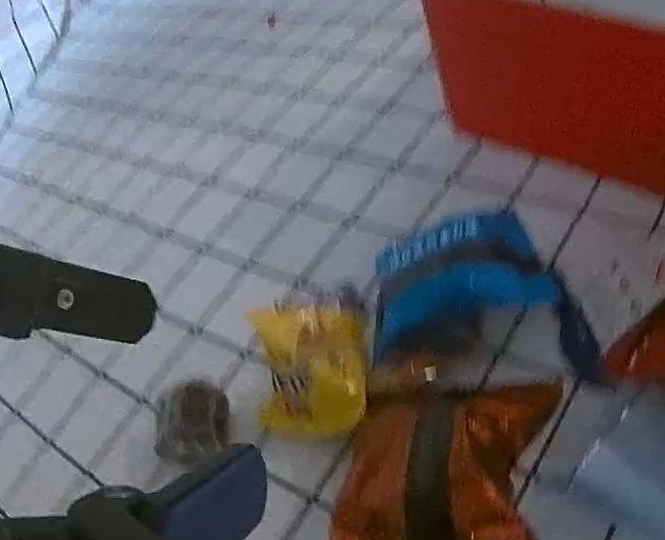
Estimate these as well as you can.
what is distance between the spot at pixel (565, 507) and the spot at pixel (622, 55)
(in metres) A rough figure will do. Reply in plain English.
The spot at pixel (565, 507) and the spot at pixel (622, 55) sit about 0.19 m from each other.
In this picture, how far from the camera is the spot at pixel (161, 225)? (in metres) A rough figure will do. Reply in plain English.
The estimated depth of the spot at pixel (161, 225) from the camera is 0.45 m.
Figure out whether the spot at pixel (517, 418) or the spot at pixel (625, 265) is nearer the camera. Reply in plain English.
Of the spot at pixel (625, 265) and the spot at pixel (517, 418), the shallower in depth is the spot at pixel (517, 418).
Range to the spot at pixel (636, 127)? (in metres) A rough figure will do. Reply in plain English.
Along the camera's viewing axis, the spot at pixel (636, 127) is 0.31 m out.
